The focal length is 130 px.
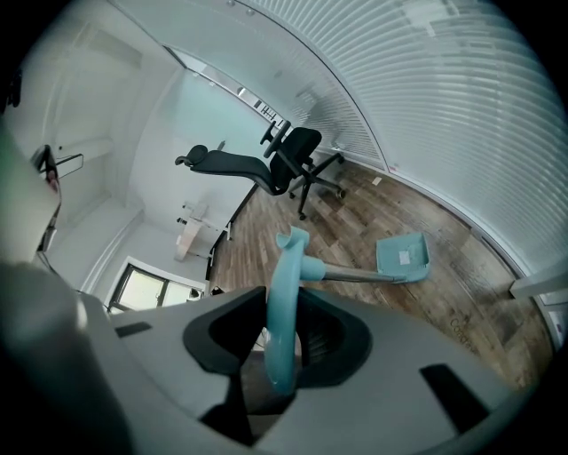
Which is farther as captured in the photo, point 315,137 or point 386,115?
point 315,137

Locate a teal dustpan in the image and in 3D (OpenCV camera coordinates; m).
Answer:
[404,256], at (0.576, 0.158, 0.508)

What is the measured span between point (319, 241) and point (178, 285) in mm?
3178

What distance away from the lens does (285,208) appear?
1.56 meters

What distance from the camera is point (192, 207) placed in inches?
101.86

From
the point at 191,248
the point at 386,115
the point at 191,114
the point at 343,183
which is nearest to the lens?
the point at 386,115

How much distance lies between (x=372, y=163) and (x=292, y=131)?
28.94 inches

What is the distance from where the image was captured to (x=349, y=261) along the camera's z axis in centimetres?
73.8

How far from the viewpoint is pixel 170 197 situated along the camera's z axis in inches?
92.04

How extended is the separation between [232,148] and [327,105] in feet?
6.71

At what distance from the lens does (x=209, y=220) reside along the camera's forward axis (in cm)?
276.8

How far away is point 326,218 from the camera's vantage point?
102.6 centimetres

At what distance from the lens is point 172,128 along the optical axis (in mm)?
1659

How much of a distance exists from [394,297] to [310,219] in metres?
0.83

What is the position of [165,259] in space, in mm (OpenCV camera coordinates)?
(-2580, 779, 2326)

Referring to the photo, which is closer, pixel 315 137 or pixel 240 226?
pixel 315 137

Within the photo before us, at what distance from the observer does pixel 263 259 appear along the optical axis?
1447 mm

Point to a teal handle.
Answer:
[286, 302]

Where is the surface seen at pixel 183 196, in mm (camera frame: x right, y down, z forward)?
(-2106, -554, 2411)
